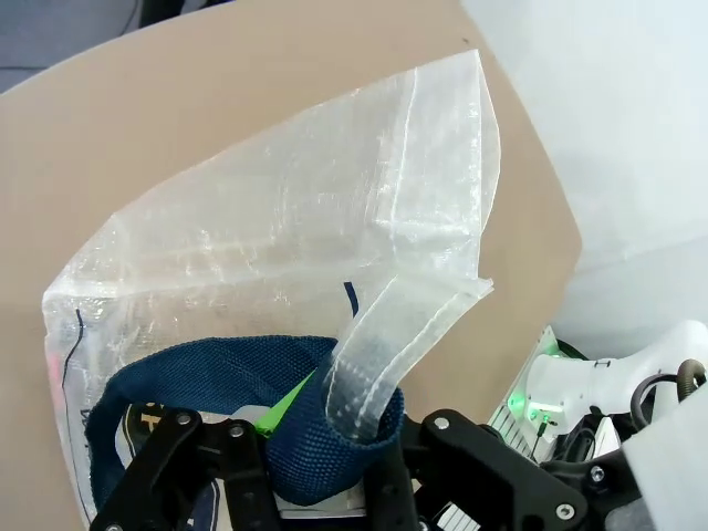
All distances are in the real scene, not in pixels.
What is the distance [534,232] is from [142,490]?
0.642 m

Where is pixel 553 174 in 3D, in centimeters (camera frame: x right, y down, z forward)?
(36.3, -21.2, 68.0)

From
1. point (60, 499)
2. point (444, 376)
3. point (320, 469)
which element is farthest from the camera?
point (444, 376)

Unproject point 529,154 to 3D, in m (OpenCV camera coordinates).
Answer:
(0.291, -0.229, 0.630)

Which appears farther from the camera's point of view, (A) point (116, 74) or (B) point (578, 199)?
(B) point (578, 199)

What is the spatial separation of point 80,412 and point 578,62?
1.268 m

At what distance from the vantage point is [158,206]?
0.290m

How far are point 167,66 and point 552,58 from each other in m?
1.057

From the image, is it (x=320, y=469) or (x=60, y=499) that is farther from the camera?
(x=60, y=499)

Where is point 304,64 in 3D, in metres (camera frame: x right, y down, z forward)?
(-0.063, -0.241, 0.387)

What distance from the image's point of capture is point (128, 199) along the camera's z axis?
0.928 ft

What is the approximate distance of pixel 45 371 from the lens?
0.230 m

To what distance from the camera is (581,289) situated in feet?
4.266

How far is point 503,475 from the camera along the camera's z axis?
0.086 m

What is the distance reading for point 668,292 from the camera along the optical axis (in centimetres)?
103.4

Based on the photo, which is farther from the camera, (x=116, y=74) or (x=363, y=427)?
(x=116, y=74)

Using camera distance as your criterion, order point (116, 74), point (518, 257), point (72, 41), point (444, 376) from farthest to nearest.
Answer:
point (72, 41)
point (518, 257)
point (444, 376)
point (116, 74)

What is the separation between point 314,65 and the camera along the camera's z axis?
1.291 ft

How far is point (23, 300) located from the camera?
225 millimetres

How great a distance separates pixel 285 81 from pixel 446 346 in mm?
346

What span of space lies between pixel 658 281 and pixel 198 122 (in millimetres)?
1330

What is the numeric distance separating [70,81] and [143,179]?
0.124m

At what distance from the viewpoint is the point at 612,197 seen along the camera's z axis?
1.040 metres
